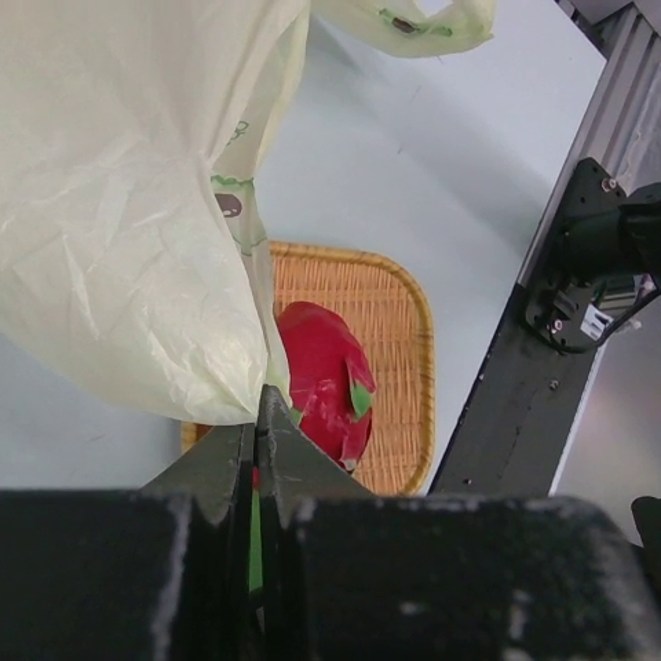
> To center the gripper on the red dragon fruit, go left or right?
right
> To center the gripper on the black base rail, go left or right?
right
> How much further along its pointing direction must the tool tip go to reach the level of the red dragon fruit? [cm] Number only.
9.3
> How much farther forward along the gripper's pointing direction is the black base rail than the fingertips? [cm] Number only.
17.8
